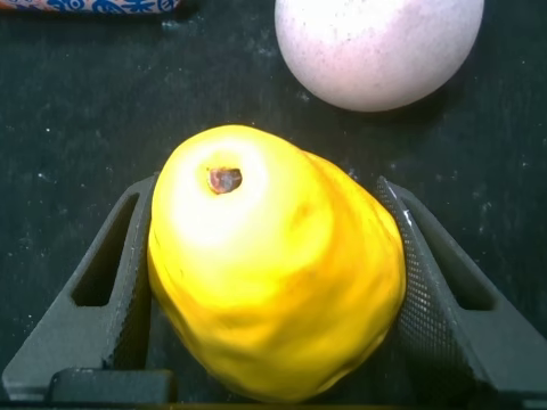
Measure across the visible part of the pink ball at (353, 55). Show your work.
Real span: about 6.0 cm
Edge pixels: (282, 55), (467, 55)
Apparent span = 467 - 282 = 185 px
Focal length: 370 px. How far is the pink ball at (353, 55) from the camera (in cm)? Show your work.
Depth = focal length * real span / apparent span = 370 * 6.0 / 185 = 12.0 cm
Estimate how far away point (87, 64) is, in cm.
15.5
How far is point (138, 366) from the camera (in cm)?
8.5
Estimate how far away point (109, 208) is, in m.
0.141
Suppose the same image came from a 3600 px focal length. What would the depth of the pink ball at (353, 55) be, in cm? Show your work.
Depth = focal length * real span / apparent span = 3600 * 6.0 / 185 = 116.8 cm
